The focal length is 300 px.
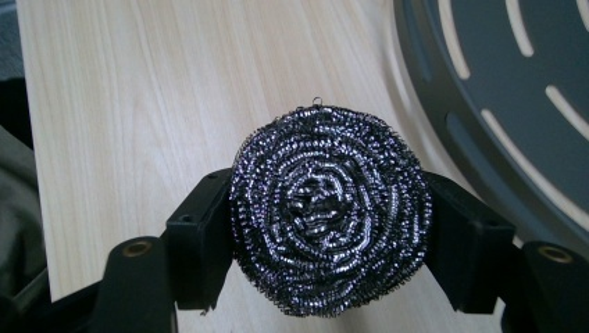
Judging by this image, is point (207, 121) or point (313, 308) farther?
point (207, 121)

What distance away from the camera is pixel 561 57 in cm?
17.5

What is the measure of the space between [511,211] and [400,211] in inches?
4.73

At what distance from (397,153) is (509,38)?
6.68 inches

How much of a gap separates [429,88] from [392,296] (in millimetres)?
114

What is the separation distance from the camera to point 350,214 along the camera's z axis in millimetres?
66

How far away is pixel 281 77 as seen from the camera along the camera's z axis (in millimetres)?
188

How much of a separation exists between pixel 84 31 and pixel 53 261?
5.96 inches

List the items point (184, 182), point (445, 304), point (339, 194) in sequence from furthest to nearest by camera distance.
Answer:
point (184, 182) → point (445, 304) → point (339, 194)

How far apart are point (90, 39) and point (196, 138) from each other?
10.6 cm

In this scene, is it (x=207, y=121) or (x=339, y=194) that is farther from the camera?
(x=207, y=121)

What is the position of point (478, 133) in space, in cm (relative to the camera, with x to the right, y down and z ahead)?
(9.2, -1.6, 14.9)

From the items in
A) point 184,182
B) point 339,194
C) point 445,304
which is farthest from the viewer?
point 184,182

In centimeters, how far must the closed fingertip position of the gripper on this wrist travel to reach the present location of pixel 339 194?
4.6

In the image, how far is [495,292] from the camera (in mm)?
64

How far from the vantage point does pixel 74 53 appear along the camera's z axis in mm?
202

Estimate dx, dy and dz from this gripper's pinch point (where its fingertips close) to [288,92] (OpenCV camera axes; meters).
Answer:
(-0.012, -0.052, 0.073)

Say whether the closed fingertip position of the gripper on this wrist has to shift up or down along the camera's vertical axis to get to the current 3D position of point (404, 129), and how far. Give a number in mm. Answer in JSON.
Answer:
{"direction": "up", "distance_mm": 28}

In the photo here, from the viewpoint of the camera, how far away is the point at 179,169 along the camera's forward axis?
0.18 metres

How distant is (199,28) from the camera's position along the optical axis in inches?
7.83

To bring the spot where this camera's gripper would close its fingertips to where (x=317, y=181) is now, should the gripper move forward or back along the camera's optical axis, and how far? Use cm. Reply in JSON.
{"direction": "back", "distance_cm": 4.5}

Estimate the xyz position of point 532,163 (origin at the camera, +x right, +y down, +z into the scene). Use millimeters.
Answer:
(131, -2, 164)

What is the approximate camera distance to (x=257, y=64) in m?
0.19

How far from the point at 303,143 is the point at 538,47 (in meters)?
0.19

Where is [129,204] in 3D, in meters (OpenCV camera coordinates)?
(-0.097, 0.023, 0.178)

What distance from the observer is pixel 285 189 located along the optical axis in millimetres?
69

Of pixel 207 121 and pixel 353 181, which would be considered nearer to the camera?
pixel 353 181
